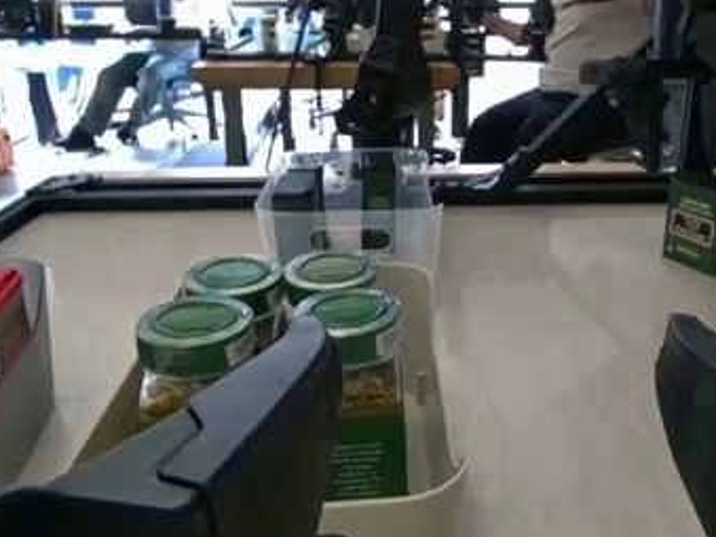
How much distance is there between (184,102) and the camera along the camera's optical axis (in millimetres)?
3193

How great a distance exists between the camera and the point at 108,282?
24.84 inches

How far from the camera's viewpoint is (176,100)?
318.0cm

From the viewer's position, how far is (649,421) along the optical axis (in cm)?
41.5

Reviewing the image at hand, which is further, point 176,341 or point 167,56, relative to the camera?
point 167,56

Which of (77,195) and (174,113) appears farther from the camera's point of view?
(174,113)

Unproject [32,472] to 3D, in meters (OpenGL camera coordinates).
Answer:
(-0.176, -0.111, -0.400)

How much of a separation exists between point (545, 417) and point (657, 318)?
0.18m

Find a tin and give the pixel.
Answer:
[706,225]

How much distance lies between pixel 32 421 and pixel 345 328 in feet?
0.73

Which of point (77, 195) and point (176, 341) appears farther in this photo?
point (77, 195)

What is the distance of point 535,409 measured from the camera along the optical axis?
434 mm

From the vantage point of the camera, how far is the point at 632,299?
0.57 meters

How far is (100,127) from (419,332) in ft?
9.99

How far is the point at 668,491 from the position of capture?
360mm

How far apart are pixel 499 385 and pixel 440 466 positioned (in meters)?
0.13

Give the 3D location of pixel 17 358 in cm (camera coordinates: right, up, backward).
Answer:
(-17.8, -4.7, -38.4)

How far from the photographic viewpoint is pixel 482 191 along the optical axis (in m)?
0.81
